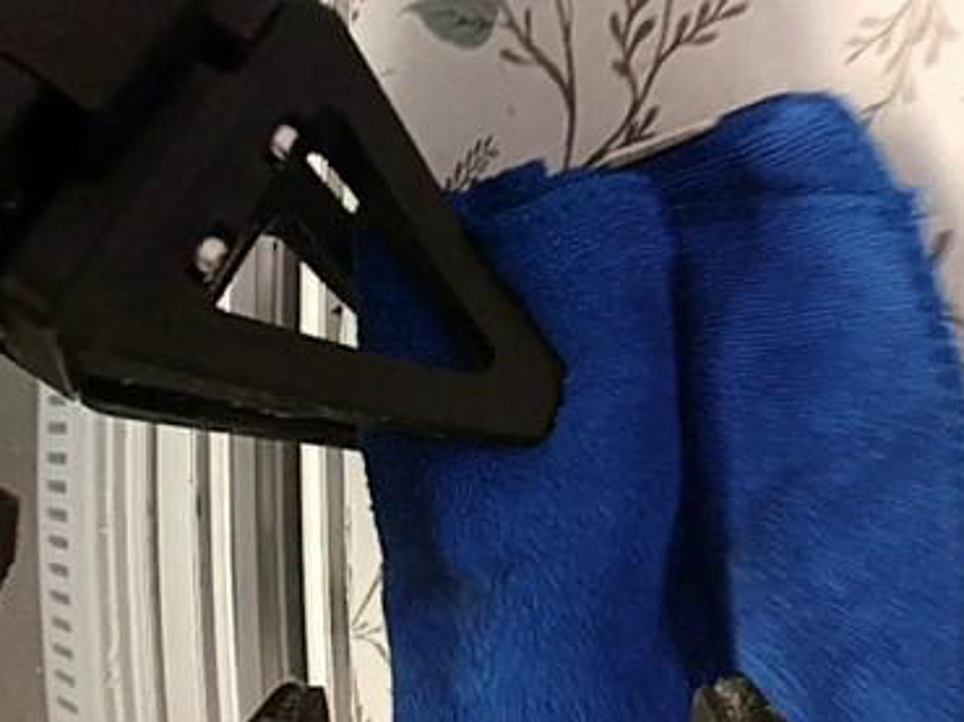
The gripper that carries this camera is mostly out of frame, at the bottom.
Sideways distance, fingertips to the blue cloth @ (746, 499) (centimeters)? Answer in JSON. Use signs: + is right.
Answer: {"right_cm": 4.2}
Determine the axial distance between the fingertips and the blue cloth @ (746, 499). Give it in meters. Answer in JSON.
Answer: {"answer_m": 0.055}
